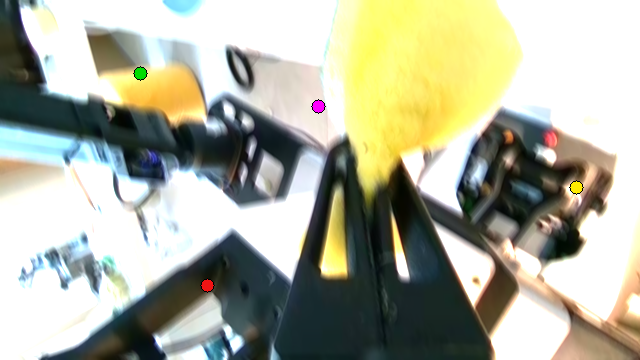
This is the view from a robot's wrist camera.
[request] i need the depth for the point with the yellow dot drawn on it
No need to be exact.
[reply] about 983 millimetres
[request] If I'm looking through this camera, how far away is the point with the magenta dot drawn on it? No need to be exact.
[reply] about 1763 millimetres
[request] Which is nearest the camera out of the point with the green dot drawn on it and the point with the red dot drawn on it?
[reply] the point with the red dot drawn on it
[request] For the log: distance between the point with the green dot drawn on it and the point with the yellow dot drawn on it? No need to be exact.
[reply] about 2038 millimetres
